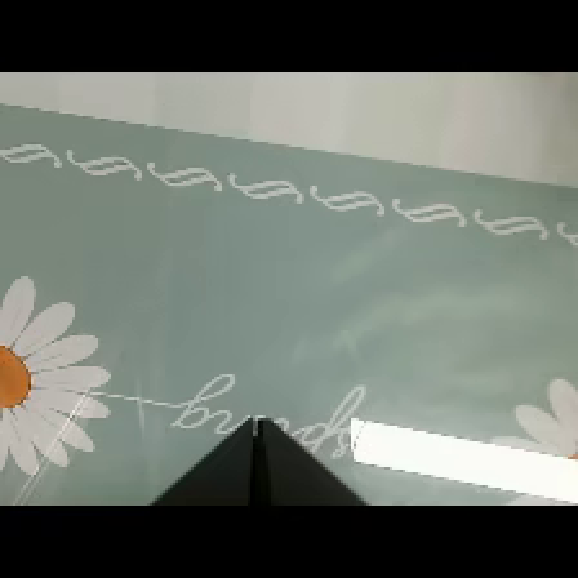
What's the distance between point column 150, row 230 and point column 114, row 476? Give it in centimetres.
About 15.0 cm
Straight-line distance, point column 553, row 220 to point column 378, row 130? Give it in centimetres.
About 8.9 cm
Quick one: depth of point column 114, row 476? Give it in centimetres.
About 34.5 cm
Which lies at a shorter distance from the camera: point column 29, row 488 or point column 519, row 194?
Point column 519, row 194
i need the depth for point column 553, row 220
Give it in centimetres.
About 26.7 cm
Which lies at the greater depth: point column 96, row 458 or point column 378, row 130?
Point column 96, row 458
